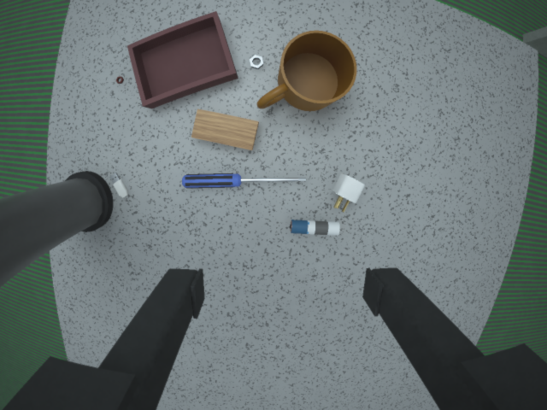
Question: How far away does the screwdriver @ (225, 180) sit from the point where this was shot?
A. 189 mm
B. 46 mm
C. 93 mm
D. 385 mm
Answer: D

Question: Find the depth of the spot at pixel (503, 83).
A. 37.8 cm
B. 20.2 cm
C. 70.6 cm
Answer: A

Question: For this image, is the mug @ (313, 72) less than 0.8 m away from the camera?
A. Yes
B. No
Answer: A

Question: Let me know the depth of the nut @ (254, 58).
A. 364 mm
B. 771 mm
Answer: A

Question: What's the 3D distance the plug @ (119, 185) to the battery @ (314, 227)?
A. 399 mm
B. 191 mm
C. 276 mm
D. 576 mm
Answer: C

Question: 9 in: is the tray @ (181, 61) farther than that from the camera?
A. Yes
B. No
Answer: A

